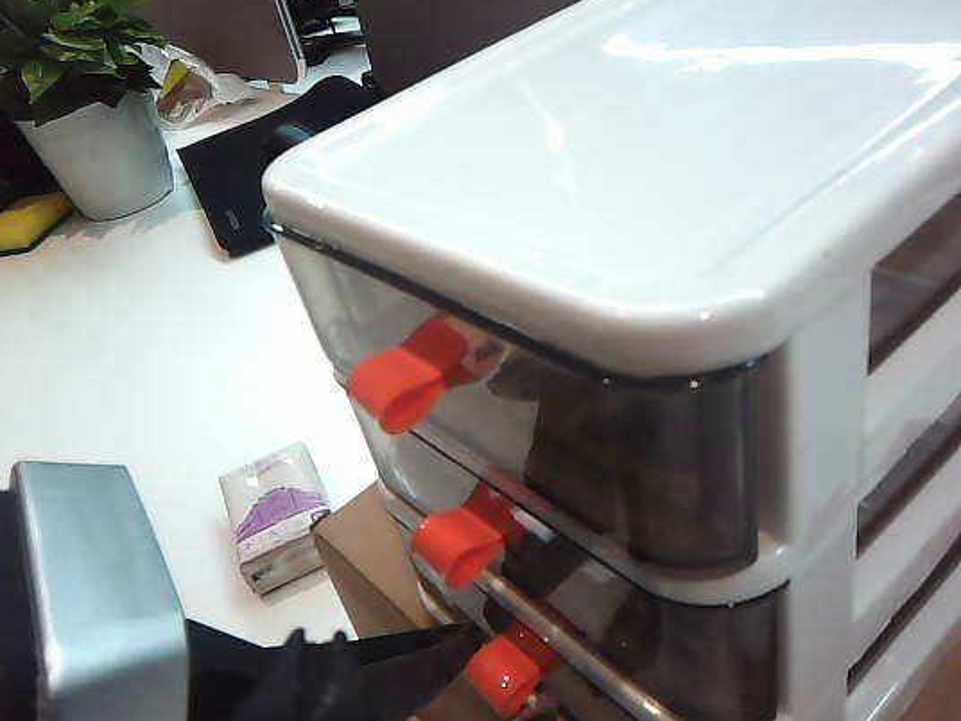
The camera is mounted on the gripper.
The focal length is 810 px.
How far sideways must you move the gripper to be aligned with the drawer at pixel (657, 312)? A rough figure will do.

Right: 0.04 metres.

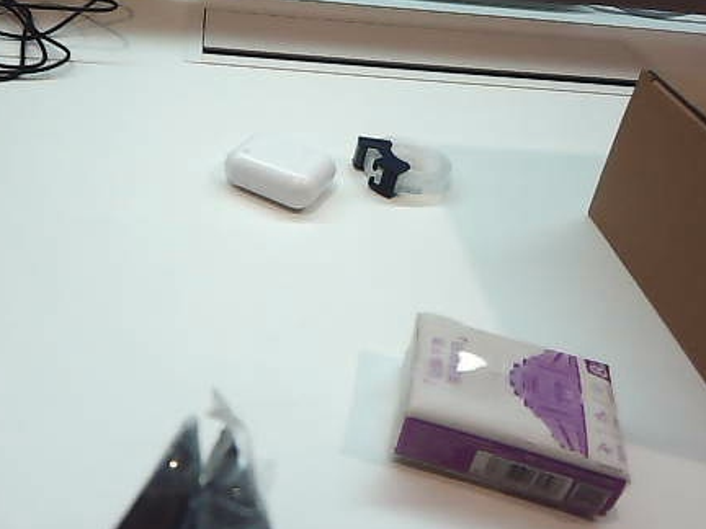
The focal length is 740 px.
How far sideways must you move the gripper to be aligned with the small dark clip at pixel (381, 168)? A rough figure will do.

Right: 0.06 metres.

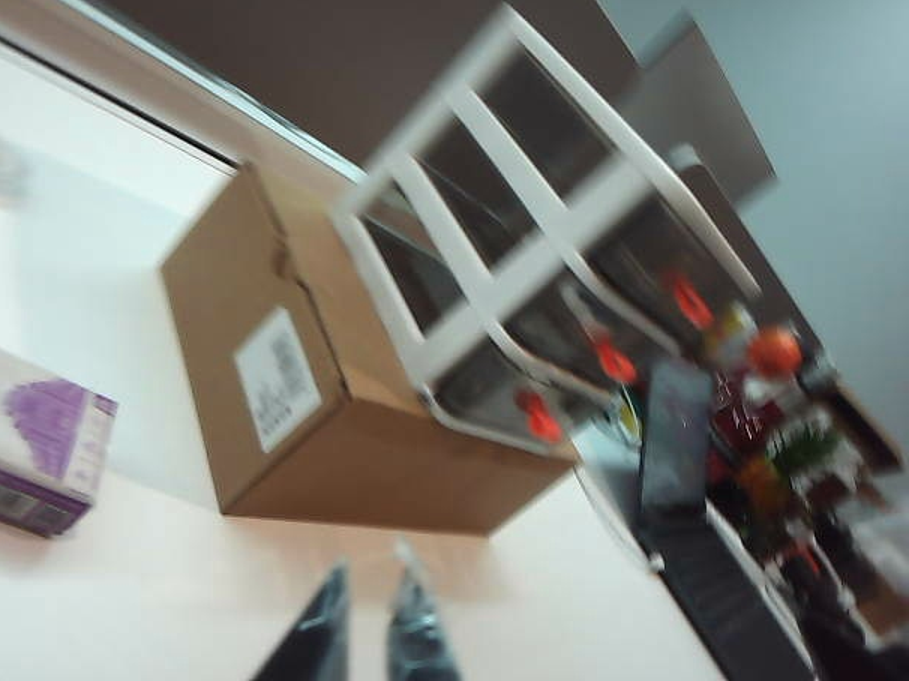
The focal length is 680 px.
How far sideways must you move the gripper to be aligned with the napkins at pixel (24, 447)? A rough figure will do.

Left: 0.13 metres.

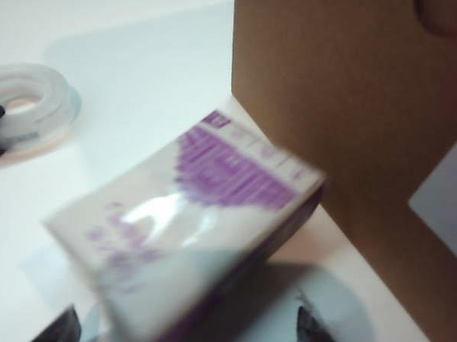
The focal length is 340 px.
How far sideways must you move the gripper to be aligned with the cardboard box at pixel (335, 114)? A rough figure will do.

Right: 0.05 metres.

